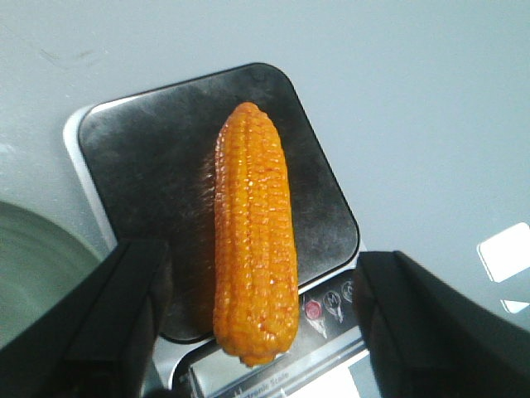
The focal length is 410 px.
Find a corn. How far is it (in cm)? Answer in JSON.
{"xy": [254, 228], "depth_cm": 19.6}
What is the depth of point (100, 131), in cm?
22.2
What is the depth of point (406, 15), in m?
0.365
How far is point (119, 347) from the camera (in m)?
0.073
